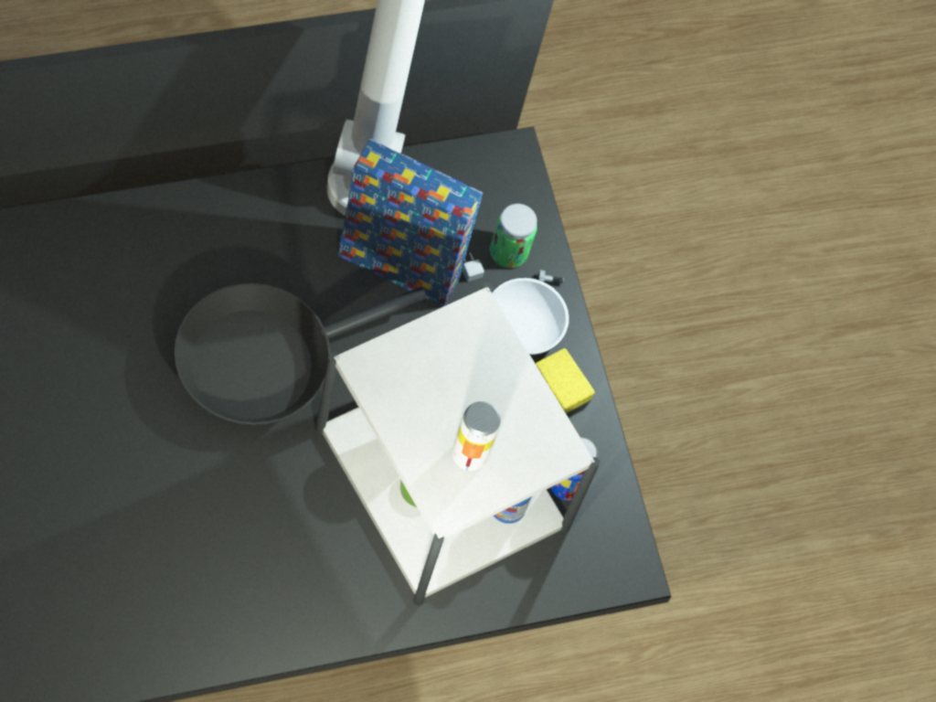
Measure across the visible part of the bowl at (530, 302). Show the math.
Physical span ≈ 12.2 cm
Edge pixels: (516, 279), (556, 344)
Apparent span = √((556 − 516)² + (344 − 279)²) = 76 px
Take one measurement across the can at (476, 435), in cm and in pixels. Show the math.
Physical span ≈ 5.1 cm
Edge pixels: (459, 430), (493, 441)
Apparent span = √((493 − 459)² + (441 − 430)²) = 36 px
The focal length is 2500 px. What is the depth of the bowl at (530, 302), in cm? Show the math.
Depth = focal length × physical span ÷ apparent span = 2500 × 12.2 ÷ 76 = 401.3 cm
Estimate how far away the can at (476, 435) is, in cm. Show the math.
Depth = focal length × physical span ÷ apparent span = 2500 × 5.1 ÷ 36 = 354.2 cm
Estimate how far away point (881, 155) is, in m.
5.186
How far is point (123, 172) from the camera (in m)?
4.106
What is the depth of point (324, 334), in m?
3.890
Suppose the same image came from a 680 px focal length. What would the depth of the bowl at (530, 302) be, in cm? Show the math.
Depth = focal length × physical span ÷ apparent span = 680 × 12.2 ÷ 76 = 109.2 cm
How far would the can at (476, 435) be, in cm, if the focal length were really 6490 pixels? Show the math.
Depth = focal length × physical span ÷ apparent span = 6490 × 5.1 ÷ 36 = 919.4 cm
